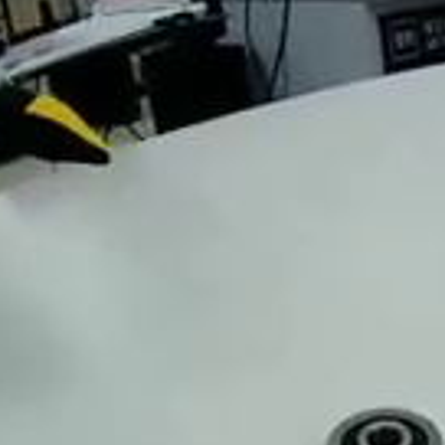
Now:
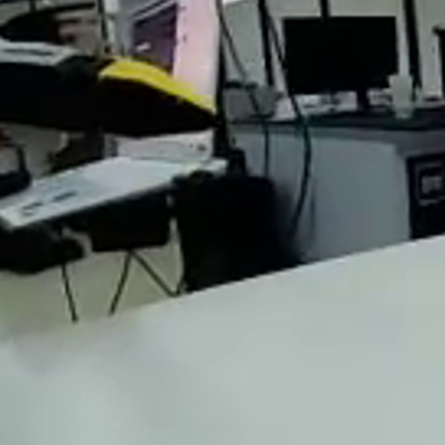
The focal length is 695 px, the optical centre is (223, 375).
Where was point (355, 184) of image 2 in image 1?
[327, 40]
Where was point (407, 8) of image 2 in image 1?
out of view
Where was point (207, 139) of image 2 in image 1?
out of view
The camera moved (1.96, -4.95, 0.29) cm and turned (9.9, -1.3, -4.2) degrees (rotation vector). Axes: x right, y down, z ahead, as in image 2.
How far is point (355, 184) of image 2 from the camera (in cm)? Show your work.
Match in image 1: (327, 40)
Lens distortion: too large to triangulate
Depth ≈ 237.6 cm
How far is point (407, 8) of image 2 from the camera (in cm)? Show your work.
Match in image 1: out of view, so can't triangulate
Depth ≈ 397.7 cm
